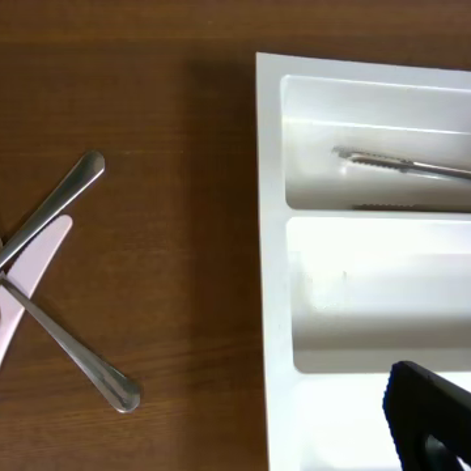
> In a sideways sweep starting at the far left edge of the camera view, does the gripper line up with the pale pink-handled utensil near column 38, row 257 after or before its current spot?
Before
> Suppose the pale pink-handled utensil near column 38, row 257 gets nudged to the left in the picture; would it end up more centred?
No
